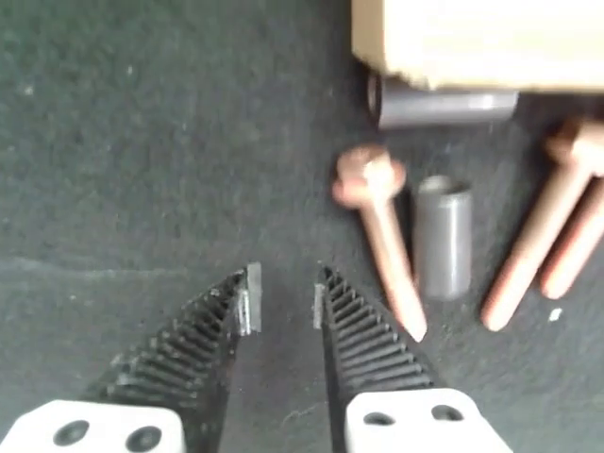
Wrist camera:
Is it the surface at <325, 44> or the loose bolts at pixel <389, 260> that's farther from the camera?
Between the surface at <325, 44> and the loose bolts at pixel <389, 260>, the one lying at greater depth is the loose bolts at pixel <389, 260>.

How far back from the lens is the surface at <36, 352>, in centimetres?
The depth of the surface at <36, 352> is 14.2 centimetres.

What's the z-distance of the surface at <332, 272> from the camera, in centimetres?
Measured from the camera, the surface at <332, 272> is 12.7 centimetres away.

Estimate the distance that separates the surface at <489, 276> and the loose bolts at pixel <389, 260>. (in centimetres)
As the crow flies, the surface at <489, 276> to the loose bolts at pixel <389, 260> is 3.6 centimetres.

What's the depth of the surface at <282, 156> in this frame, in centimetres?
Relative to the camera, the surface at <282, 156> sits at a depth of 11.5 centimetres.

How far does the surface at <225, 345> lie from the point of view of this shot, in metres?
The surface at <225, 345> is at a depth of 0.101 metres.

